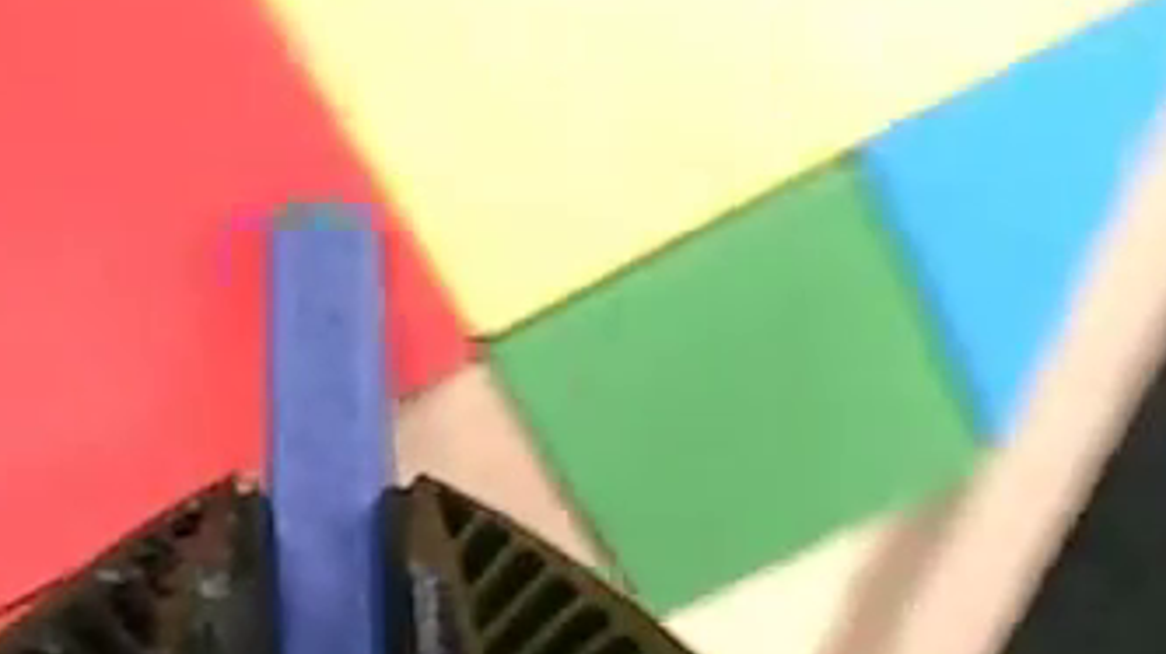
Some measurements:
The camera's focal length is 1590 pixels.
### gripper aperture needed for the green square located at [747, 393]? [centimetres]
about 4 centimetres

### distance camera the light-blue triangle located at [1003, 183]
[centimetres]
about 15 centimetres

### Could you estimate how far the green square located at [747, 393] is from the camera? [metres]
about 0.15 metres

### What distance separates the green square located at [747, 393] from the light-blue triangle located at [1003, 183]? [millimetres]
about 30 millimetres

